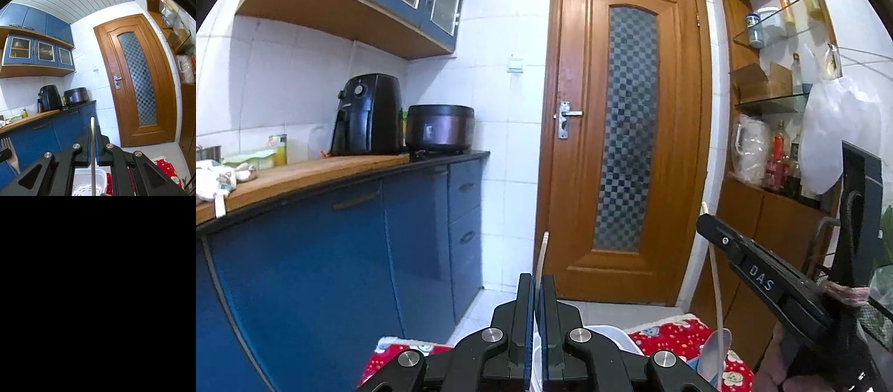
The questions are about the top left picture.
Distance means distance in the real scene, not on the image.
the spot at [126, 136] / the spot at [138, 132] distance ... 0.187 meters
distance camera to the spot at [153, 47] ... 0.916 meters
the spot at [126, 136] z-depth ... 1.194 meters
the spot at [44, 89] depth (from camera) ... 0.859 meters
camera-nearest of the spot at [138, 132] and the spot at [93, 83] ... The spot at [138, 132]
the spot at [35, 105] depth from viewpoint ... 0.980 meters
